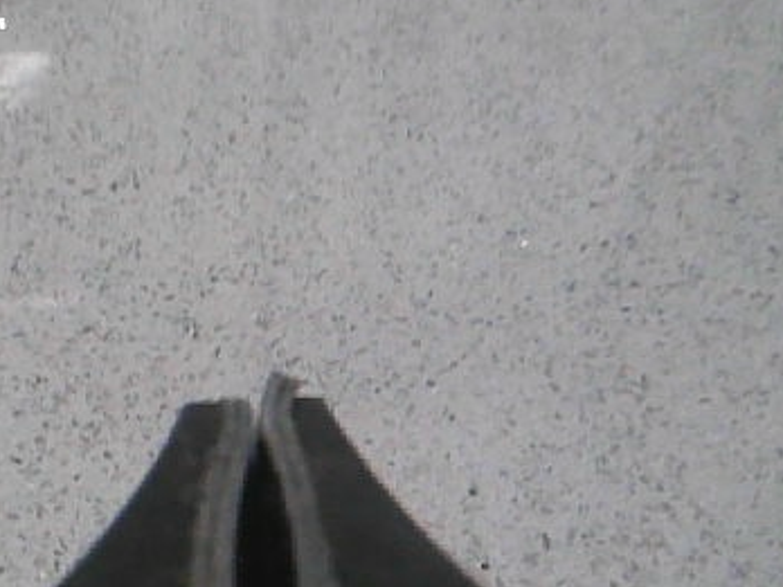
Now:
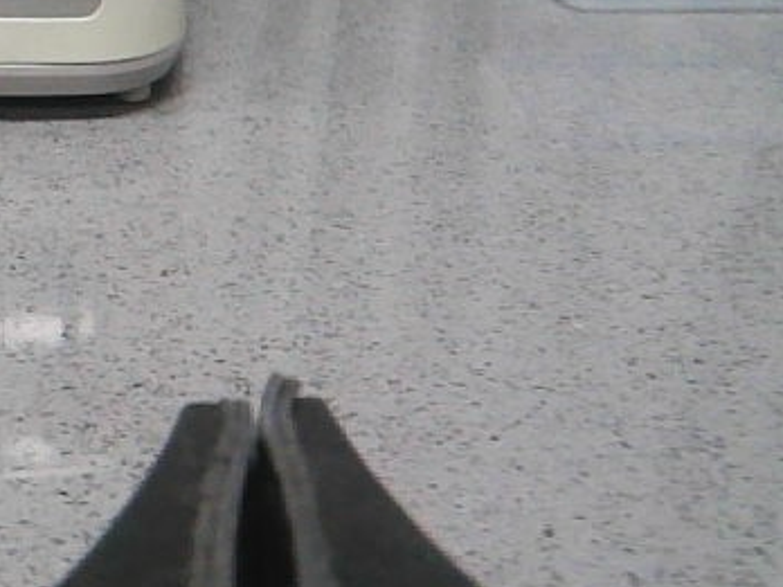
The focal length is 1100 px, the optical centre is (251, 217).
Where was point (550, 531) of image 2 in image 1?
[474, 490]
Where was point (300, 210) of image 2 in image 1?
[253, 99]
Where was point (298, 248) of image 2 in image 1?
[250, 150]
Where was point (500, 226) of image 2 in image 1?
[455, 115]
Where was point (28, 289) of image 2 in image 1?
out of view
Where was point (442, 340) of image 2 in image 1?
[387, 265]
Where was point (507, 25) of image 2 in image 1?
out of view
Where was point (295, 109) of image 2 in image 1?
out of view
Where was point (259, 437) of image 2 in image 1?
on the gripper
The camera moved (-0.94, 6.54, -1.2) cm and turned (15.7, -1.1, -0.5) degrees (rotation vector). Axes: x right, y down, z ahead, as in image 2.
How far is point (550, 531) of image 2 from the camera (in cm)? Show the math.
Match in image 1: (474, 490)
Lens distortion: small
Corrected for the turn = (474, 490) rotated by (-15.7, 1.1, 0.5) degrees = (520, 847)
Disparity in y = 847 − 531 = 316 px
Pixels from centre = 847 − 217 = 630 px
Depth = (focal length × move down − pixels from centre × move ahead) ÷ disparity = (1100 × 6.54 − 630 × (-1.2)) ÷ 316 = (7194 − (-756)) ÷ 316 = 7950 ÷ 316 = 25.2 cm
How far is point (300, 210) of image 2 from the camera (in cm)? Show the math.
Match in image 1: (253, 99)
Lens distortion: small
Corrected for the turn = (253, 99) rotated by (-15.7, 1.1, 0.5) degrees = (274, 403)
Disparity in y = 403 − 210 = 193 px
Pixels from centre = 403 − 217 = 186 px
Depth = (focal length × move down − pixels from centre × move ahead) ÷ disparity = (1100 × 6.54 − 186 × (-1.2)) ÷ 193 = (7194 − (-223.2)) ÷ 193 = 7417.2 ÷ 193 = 38.4 cm
